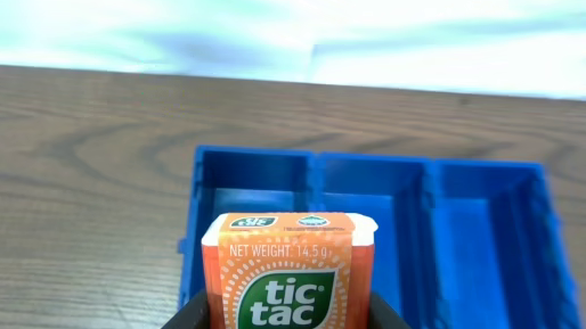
Query: The orange candy box @ 290,296 and the blue three-compartment tray @ 372,161: which one is nearer to the camera?
(A) the orange candy box (B) the blue three-compartment tray
Result: A
Query: closer to camera: the spot at pixel 32,240 or the spot at pixel 268,89?
(A) the spot at pixel 32,240 (B) the spot at pixel 268,89
Result: A
Query: What's the z-distance of the spot at pixel 289,328 from the camera?
(A) 8 cm (B) 4 cm (C) 2 cm
Result: A
Query: For this image, determine the depth of the spot at pixel 148,128.
(A) 39 cm (B) 324 cm (C) 79 cm (D) 160 cm
Result: A
Query: I'd like the distance from the camera to the spot at pixel 261,307.
(A) 4 cm (B) 8 cm
Result: B
Query: what is distance of the spot at pixel 190,22 to the camera
(A) 141 cm (B) 69 cm (C) 34 cm
Result: C
Query: 5 cm — is the spot at pixel 341,223 closer than that to the camera?
(A) Yes (B) No
Result: B
